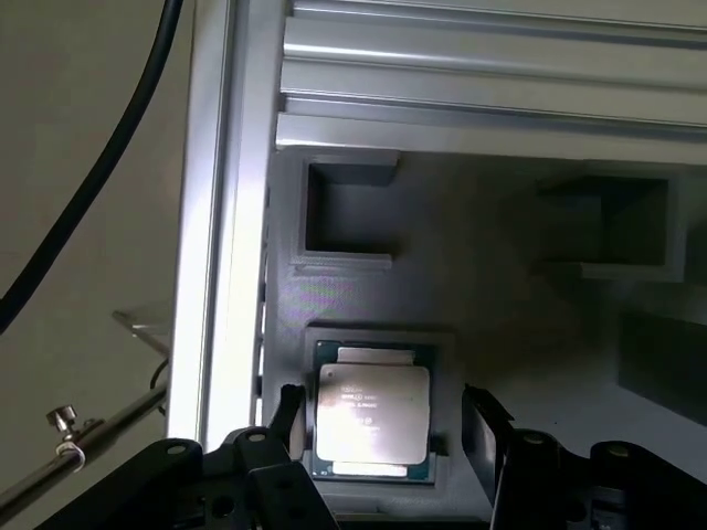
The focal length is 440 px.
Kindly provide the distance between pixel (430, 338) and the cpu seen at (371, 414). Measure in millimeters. 37 millimeters
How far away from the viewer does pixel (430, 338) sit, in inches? 6.8 inches
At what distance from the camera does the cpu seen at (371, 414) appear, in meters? 0.164 meters
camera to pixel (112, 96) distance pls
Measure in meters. 1.065 meters
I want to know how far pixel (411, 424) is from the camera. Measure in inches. 6.5 inches
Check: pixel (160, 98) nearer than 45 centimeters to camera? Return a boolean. False
